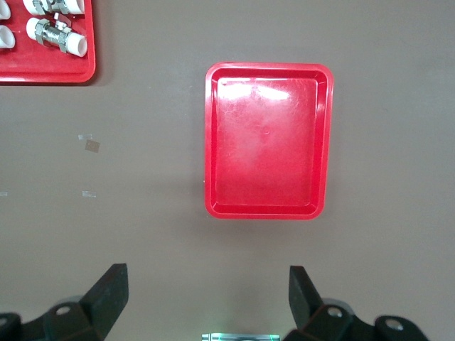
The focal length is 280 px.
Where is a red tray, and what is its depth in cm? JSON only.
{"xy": [269, 110], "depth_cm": 60.1}
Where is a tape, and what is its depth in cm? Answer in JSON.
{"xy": [86, 193], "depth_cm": 63.5}
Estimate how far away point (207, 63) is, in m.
0.585
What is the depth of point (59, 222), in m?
0.647
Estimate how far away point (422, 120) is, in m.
0.606
